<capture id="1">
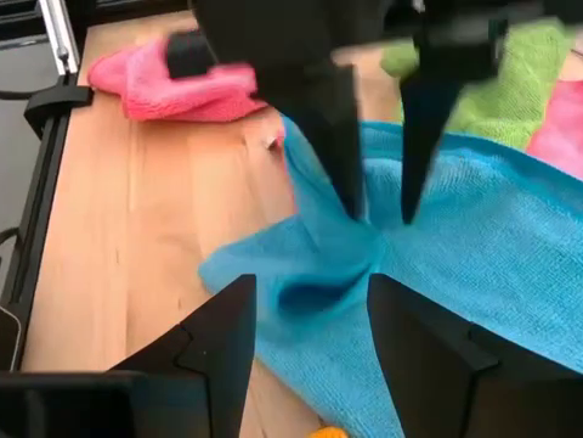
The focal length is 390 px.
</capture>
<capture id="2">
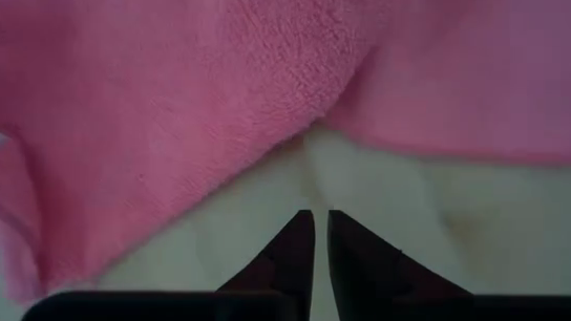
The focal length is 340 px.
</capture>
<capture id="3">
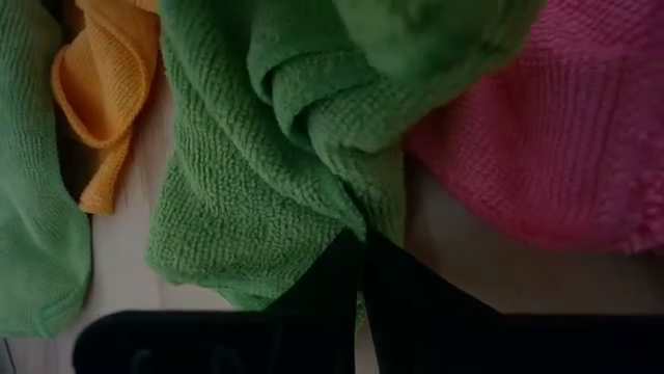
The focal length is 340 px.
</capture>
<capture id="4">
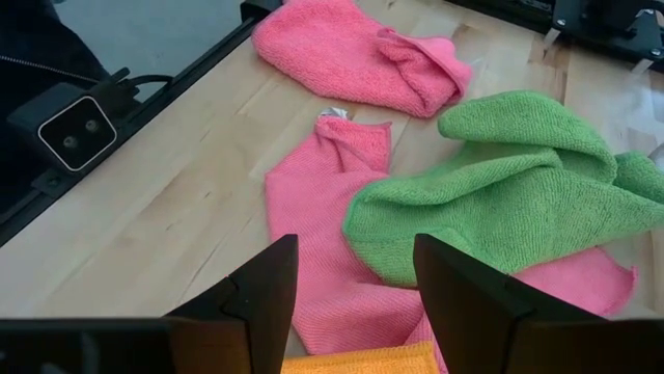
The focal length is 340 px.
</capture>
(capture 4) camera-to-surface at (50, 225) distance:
22.9 cm.
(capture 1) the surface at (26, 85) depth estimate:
39.7 cm.
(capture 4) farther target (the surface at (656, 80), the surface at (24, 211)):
The surface at (656, 80).
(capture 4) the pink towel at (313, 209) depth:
23.9 cm.
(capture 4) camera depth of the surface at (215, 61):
34.1 cm.
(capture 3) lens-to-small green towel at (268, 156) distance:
10.6 cm.
